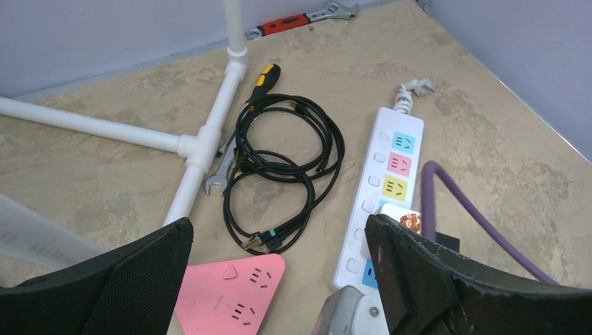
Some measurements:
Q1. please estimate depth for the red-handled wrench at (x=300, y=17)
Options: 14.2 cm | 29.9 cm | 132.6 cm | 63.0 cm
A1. 63.0 cm

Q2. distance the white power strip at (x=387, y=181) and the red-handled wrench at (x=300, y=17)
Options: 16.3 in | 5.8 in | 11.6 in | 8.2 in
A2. 16.3 in

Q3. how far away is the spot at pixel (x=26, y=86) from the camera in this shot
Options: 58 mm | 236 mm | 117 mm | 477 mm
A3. 477 mm

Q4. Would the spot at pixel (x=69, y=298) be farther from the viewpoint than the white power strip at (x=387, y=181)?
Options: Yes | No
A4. No

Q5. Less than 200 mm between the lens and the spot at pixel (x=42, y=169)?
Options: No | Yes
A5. No

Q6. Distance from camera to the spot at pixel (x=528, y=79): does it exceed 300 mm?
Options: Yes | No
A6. Yes

